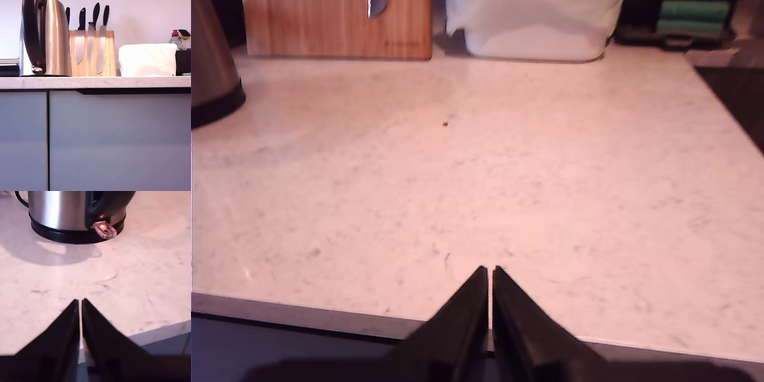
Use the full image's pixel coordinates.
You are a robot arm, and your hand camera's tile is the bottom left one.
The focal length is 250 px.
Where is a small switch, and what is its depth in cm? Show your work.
Location: (104, 230)
Opposite edges: (97, 222), (113, 238)
Size in the image = √((113 - 97)² + (238 - 222)²) = 23 px
True size ≈ 2.9 cm
Distance = focal length × true size / size in the image = 250 × 2.9 / 23 = 31.5 cm
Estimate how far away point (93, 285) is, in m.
0.27
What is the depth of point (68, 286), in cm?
26.5
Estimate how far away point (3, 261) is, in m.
0.30
